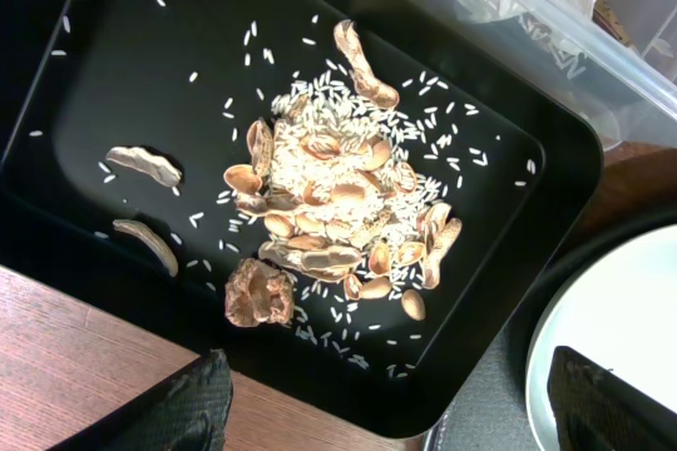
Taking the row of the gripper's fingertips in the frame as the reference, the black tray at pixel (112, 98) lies above it.
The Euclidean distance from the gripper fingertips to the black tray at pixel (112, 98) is 0.201 meters.
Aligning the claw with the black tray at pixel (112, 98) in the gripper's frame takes 0.140 meters left and 0.041 meters up.
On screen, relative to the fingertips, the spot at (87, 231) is higher.
